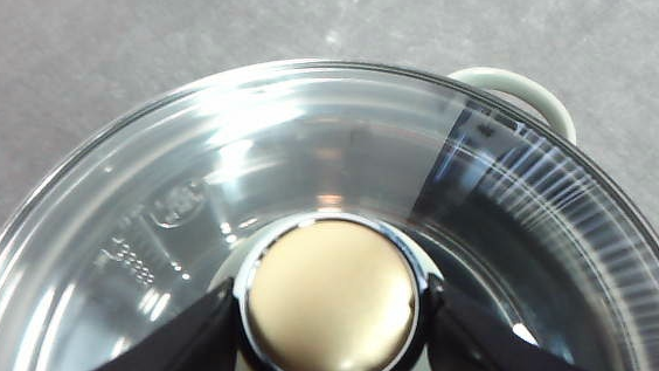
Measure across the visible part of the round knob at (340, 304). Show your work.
Physical size ≈ 3.6 cm
Edge pixels: (252, 280), (411, 324)
Apparent size = √((411 - 252)² + (324 - 280)²) = 165 px
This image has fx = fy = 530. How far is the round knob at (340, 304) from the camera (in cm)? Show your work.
Depth = focal length × physical size / apparent size = 530 × 3.6 / 165 = 11.6 cm
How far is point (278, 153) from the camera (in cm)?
23.4
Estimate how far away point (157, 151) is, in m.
0.219
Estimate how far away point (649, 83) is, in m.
0.400
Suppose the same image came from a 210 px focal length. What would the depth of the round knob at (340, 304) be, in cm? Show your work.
Depth = focal length × physical size / apparent size = 210 × 3.6 / 165 = 4.6 cm
